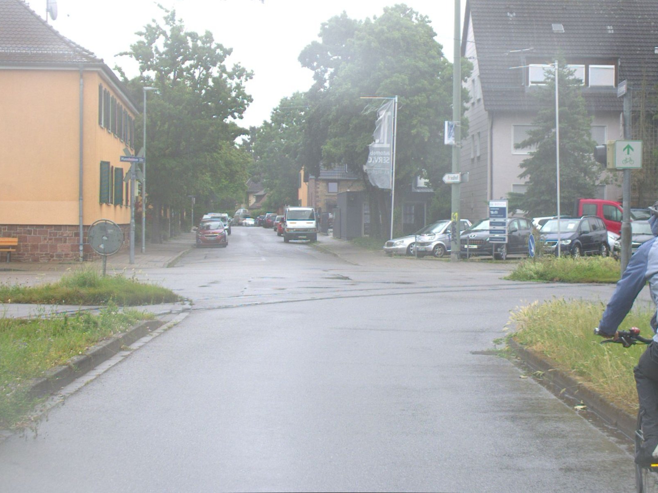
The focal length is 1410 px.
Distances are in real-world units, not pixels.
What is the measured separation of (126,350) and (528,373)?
4.39 meters

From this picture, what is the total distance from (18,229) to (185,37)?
2626 cm

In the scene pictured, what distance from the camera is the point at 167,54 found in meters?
74.2

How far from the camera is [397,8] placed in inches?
2661

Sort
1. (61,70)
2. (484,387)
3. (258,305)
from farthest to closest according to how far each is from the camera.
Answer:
(61,70), (258,305), (484,387)

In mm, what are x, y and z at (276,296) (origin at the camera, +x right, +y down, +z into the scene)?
(-1009, 959, 26925)

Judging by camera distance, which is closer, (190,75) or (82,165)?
(82,165)

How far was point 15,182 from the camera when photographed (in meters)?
48.0

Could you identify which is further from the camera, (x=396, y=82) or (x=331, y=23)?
(x=331, y=23)

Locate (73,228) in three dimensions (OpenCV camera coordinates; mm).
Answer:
(-8731, -602, 48222)

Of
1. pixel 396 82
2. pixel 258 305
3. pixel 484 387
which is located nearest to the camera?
pixel 484 387

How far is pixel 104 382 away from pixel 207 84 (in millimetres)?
61274

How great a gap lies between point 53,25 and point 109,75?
3.01 metres

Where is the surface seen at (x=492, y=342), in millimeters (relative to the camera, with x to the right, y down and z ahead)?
(2186, 1272, 18903)

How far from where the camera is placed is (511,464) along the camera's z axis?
9097 mm

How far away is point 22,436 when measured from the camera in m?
9.82

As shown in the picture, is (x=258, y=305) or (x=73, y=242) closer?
(x=258, y=305)

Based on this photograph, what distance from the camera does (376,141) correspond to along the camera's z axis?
215ft

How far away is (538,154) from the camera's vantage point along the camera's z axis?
6889 cm

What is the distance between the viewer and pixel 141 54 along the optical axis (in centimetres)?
7569

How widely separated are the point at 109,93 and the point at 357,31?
83.7ft

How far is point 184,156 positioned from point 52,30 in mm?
25617

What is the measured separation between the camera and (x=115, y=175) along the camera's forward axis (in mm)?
50041
